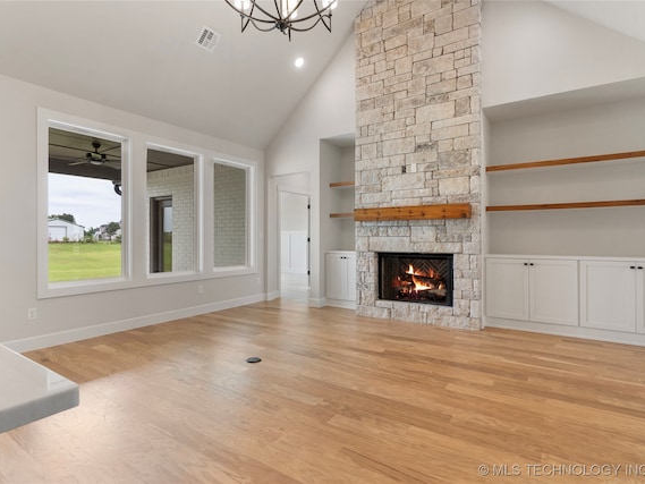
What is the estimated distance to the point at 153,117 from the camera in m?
4.88

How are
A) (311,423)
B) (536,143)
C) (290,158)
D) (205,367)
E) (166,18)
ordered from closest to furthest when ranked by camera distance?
(311,423)
(205,367)
(166,18)
(536,143)
(290,158)

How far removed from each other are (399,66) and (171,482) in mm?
5170

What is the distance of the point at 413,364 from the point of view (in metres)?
3.27

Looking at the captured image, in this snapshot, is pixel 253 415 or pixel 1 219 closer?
pixel 253 415

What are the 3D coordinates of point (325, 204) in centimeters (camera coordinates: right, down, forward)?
(6, -62, 613)

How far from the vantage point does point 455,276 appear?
465 cm

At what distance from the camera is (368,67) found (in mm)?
5335

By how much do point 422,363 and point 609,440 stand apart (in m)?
1.43

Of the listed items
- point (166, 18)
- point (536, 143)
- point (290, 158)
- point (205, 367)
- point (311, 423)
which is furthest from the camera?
point (290, 158)

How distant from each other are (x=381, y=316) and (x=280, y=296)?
93.6 inches

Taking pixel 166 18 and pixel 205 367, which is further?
pixel 166 18

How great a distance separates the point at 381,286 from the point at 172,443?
374 centimetres

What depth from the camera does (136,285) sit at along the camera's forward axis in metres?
4.71

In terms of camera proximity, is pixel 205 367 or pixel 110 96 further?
pixel 110 96

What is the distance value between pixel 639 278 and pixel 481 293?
5.05 ft

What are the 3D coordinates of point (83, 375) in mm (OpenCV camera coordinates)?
(-1981, 1109, 3042)

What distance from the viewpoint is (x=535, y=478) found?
1752 mm

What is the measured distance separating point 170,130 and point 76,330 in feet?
9.20

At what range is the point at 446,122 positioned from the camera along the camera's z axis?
4.68 meters

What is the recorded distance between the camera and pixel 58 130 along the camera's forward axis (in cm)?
410

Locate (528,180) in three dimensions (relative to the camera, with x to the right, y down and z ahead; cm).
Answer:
(274, -81, 487)

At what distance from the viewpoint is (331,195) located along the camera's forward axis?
6.28 meters
